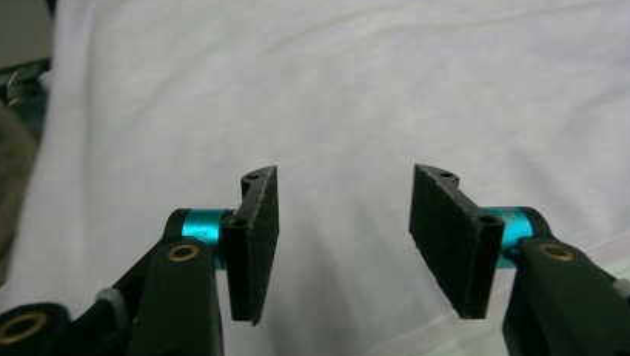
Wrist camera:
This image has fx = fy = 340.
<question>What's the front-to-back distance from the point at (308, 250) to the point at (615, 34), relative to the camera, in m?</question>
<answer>about 0.064 m</answer>
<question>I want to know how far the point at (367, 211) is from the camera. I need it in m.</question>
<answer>about 0.141 m</answer>
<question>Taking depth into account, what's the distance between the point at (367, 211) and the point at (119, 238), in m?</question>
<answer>about 0.107 m</answer>
